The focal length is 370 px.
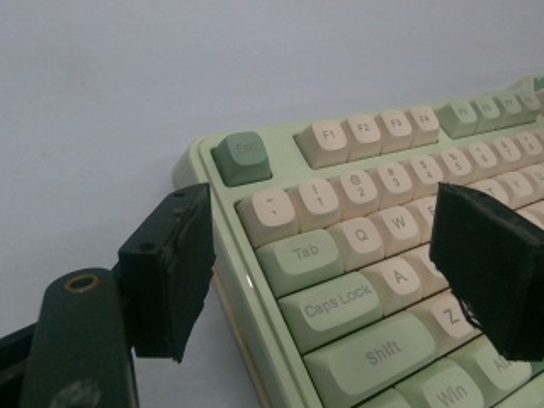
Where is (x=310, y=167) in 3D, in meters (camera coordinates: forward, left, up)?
(0.155, -0.016, 0.015)

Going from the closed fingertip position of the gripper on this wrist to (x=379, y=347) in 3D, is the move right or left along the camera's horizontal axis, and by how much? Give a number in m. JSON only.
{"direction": "right", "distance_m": 0.019}

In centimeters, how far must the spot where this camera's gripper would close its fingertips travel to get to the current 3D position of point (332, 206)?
2.7

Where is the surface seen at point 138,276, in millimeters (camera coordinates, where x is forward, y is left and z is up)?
(69, 25, -13)

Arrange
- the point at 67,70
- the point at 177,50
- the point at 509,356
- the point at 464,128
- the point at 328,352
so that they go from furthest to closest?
the point at 177,50, the point at 67,70, the point at 464,128, the point at 328,352, the point at 509,356

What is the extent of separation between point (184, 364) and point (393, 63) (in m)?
0.262

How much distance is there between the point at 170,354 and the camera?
0.071 m

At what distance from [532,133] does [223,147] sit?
0.172m

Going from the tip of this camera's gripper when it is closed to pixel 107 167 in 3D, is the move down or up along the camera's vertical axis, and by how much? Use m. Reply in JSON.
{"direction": "up", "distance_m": 0.019}

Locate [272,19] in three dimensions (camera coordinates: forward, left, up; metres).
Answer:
(0.292, -0.001, 0.146)

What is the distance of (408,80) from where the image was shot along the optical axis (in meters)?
0.274

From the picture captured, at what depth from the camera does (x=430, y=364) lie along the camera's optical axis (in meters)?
0.115

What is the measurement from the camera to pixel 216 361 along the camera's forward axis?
5.09 inches

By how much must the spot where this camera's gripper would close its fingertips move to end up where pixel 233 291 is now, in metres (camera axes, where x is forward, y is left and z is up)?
(0.017, 0.027, -0.028)

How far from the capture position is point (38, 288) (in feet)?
0.438

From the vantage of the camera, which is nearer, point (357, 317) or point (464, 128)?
point (357, 317)

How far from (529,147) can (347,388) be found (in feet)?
0.535

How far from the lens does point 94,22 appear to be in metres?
0.242

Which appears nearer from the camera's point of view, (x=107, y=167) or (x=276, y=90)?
(x=107, y=167)

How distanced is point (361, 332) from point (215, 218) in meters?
0.062

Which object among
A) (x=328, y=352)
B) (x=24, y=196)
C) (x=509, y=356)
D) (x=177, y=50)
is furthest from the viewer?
(x=177, y=50)

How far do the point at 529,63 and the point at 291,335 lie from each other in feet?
1.215

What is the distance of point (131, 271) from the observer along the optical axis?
6.9cm

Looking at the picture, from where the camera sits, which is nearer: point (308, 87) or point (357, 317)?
point (357, 317)

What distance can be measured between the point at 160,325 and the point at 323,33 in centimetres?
28.1

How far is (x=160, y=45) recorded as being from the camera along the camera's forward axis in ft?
0.788

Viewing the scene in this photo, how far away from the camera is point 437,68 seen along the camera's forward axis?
0.296 m
